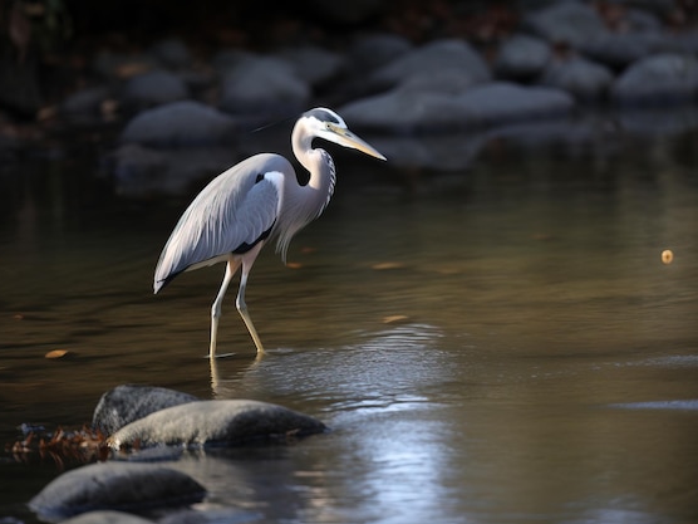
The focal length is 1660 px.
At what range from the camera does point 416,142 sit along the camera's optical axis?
1843 cm

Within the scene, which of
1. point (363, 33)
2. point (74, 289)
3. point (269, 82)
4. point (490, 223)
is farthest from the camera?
point (363, 33)

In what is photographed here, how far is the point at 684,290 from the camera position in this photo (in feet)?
29.3

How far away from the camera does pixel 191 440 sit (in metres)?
6.23

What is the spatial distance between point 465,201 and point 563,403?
653 cm

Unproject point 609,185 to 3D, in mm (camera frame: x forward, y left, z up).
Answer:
(13765, -2158, 634)

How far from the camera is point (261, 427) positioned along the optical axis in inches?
248

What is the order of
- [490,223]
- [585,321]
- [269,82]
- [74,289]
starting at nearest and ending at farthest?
[585,321] → [74,289] → [490,223] → [269,82]

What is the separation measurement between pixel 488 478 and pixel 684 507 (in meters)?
0.72

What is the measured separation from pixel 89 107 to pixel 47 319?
42.7ft

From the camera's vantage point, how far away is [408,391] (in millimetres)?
7049

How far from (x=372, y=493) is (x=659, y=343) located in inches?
99.1

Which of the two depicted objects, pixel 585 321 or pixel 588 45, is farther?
pixel 588 45

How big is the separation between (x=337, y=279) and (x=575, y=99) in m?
12.7

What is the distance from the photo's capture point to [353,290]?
952 cm

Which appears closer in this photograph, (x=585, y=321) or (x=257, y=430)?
(x=257, y=430)

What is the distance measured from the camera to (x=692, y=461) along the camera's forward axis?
5.79 m

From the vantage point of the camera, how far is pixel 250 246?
8.40 meters

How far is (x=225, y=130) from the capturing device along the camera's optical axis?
19.0m

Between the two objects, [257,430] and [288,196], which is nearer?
[257,430]

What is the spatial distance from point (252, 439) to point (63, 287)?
161 inches

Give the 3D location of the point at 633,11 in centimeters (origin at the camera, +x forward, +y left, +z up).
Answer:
(2650, -453, 398)

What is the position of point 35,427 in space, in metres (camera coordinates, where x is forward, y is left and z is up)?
(6.68, 1.26, -0.67)
